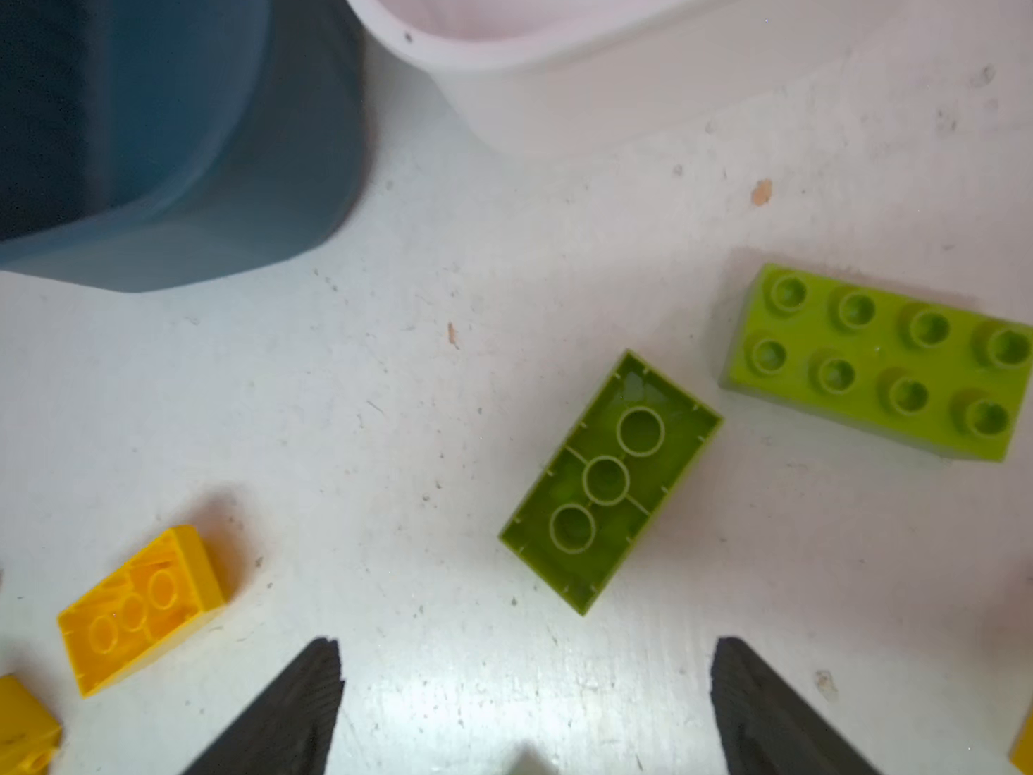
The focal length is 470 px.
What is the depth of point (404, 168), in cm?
18.2
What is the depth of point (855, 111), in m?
0.143
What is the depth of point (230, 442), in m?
0.193
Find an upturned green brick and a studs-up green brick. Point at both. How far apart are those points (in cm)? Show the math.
Upturned green brick: pixel (609, 482), depth ~ 13.7 cm
Studs-up green brick: pixel (883, 361), depth ~ 12.0 cm
Gap in the image plane ~ 7.4 cm
Depth gap = 13.7 - 12.0 = 1.7 cm
Total distance = sqrt(gap in the image plane**2 + depth gap**2) = sqrt(7.4**2 + 1.7**2) = 7.6 cm
